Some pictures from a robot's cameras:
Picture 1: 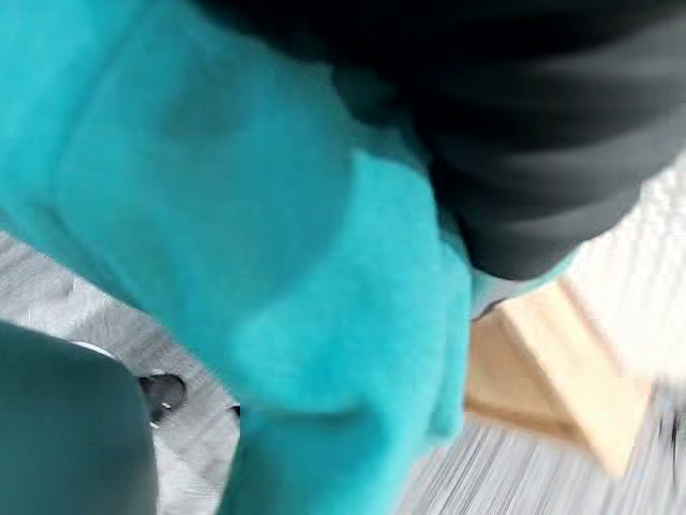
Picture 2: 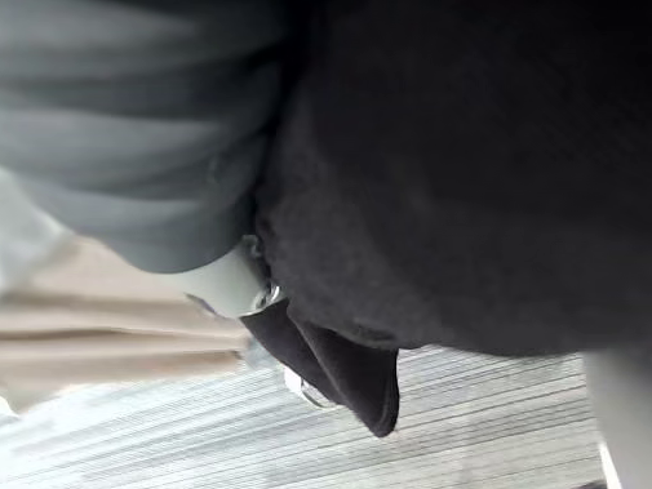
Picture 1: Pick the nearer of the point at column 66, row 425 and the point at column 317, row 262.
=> point at column 317, row 262
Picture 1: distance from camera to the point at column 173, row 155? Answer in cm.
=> 6.7
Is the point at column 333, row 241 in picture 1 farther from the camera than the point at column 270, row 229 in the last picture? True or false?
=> False.
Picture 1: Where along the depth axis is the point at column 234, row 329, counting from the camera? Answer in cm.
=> 6.6
